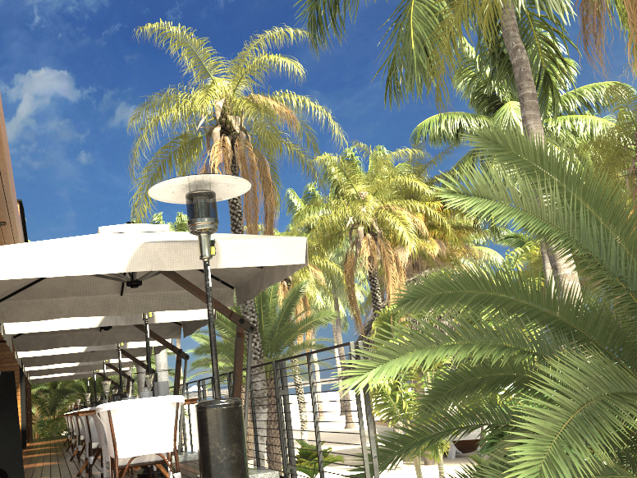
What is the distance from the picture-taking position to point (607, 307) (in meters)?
6.29

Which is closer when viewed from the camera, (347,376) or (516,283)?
(516,283)

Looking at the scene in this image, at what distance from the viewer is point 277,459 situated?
20827mm

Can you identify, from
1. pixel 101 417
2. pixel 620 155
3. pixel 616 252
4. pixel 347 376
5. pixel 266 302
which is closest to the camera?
pixel 616 252

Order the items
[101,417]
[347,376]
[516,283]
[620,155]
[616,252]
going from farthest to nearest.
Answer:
[347,376] > [620,155] > [516,283] > [101,417] > [616,252]

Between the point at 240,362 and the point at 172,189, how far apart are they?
206 cm

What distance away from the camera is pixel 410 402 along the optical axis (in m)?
13.8

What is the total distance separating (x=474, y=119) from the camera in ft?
96.0

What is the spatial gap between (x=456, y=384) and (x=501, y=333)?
1.78 metres

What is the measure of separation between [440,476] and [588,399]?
12121 mm

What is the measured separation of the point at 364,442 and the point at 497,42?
12461mm

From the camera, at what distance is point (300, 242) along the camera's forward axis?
5607 millimetres

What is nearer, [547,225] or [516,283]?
[547,225]

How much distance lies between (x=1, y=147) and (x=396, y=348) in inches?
148

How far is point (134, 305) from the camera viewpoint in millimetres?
7413

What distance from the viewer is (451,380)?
6460mm

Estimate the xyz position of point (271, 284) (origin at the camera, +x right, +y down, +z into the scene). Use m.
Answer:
(-0.43, 0.41, 6.54)

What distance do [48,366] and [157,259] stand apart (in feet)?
33.3

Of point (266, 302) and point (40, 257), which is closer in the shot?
point (40, 257)

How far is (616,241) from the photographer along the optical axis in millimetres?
5199

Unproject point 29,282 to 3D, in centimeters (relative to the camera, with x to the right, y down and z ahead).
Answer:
(-271, 41, 678)

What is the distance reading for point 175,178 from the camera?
184 inches

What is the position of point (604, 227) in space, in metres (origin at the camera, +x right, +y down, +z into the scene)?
(2.04, -0.08, 5.25)
